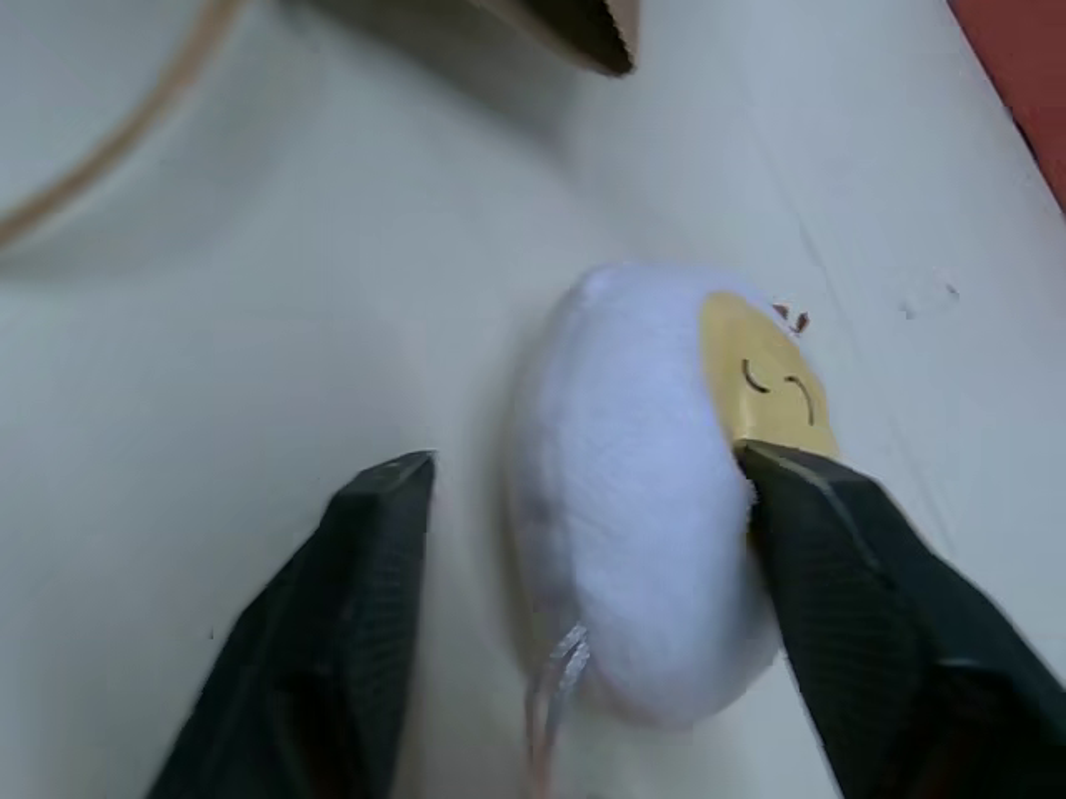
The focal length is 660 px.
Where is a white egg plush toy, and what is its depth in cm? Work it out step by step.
Position in the image: (663, 365)
Endpoints: (654, 267), (694, 721)
Size in the image = √((694 - 654)² + (721 - 267)²) = 456 px
Actual size ≈ 7.3 cm
Depth = focal length × actual size / size in the image = 660 × 7.3 / 456 = 10.6 cm
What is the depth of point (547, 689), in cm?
8.8
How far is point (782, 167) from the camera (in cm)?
21.3
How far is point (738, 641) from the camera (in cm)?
9.2
